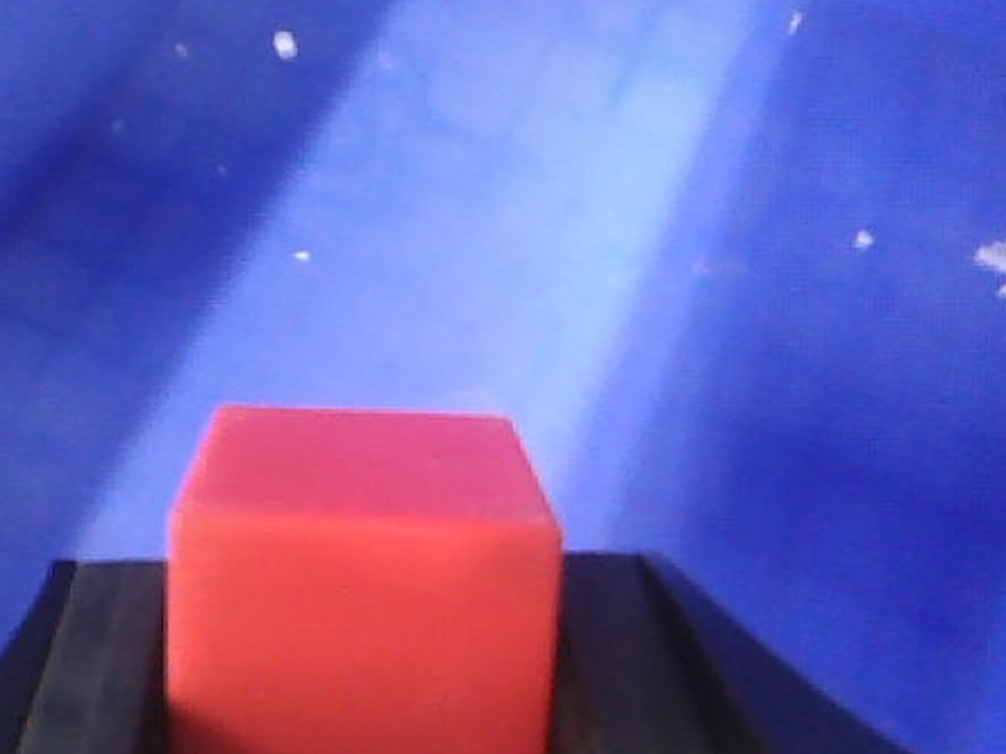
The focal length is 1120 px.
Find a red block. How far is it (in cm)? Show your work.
Location: (366, 559)
Edge pixels: (169, 631), (552, 645)
Size in pixels = √((552 − 169)² + (645 − 631)²) = 383 px
Real size ≈ 3.3 cm
Depth = focal length × real size / size in pixels = 1120 × 3.3 / 383 = 9.7 cm
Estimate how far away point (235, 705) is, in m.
0.10
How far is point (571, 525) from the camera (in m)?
0.32
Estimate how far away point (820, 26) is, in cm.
40.6
